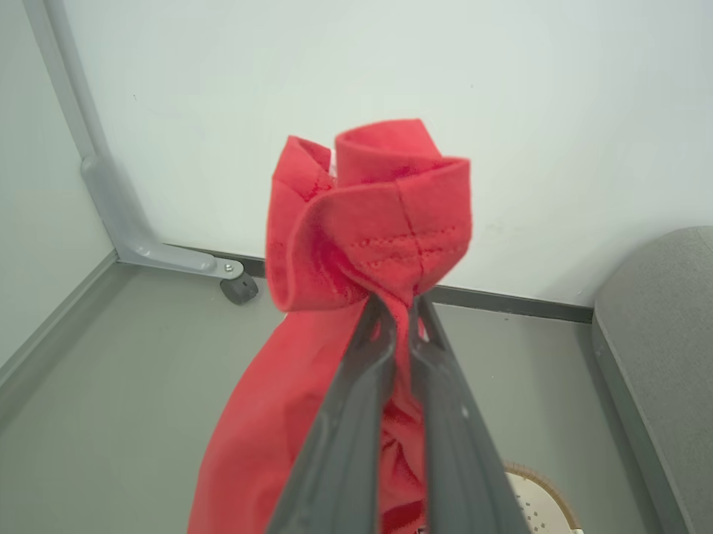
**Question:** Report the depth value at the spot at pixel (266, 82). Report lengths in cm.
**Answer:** 51.3 cm

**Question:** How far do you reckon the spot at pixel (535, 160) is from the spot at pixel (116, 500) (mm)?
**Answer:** 735 mm

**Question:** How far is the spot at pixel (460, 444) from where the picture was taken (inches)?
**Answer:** 2.4 in

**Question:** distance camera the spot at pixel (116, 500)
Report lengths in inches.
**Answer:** 17.8 in

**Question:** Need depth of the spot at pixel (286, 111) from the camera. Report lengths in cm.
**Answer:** 53.5 cm

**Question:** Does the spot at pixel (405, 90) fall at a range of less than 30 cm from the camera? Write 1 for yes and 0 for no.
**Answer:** 0

